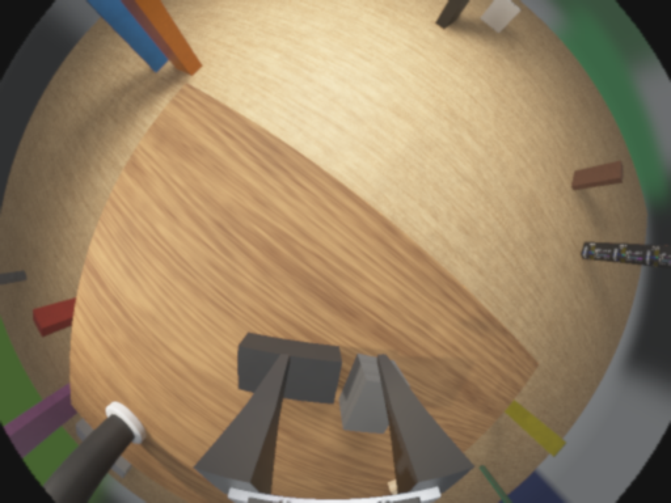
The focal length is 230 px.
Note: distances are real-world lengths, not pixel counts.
How far do you reckon pixel [220, 248] is from pixel [216, 132]? Tell me briefly. Pixel [220, 248] and pixel [216, 132] are 13.4 cm apart.
i need the depth for pixel [440, 180]
Tell me briefly. From the lens, pixel [440, 180] is about 108.1 cm away.
Estimate how far from the lens the block seen at [364, 397] is. Answer in a sentence. The distance from the camera to the block seen at [364, 397] is 19.0 cm.
Report the depth value at pixel [358, 85]. Tell me briefly. From the lens, pixel [358, 85] is about 102.5 cm away.
Estimate how far from the lens pixel [526, 320] is. Tell me briefly. Pixel [526, 320] appears at a camera distance of 117.6 cm.
How far does the camera sit from pixel [370, 346]? Tell me briefly. The camera depth at pixel [370, 346] is 24.6 cm.
Please estimate how far pixel [440, 180] lies from the block seen at [364, 397]. Answer in a sentence. A string stretched from pixel [440, 180] to the block seen at [364, 397] would measure 114.6 cm.
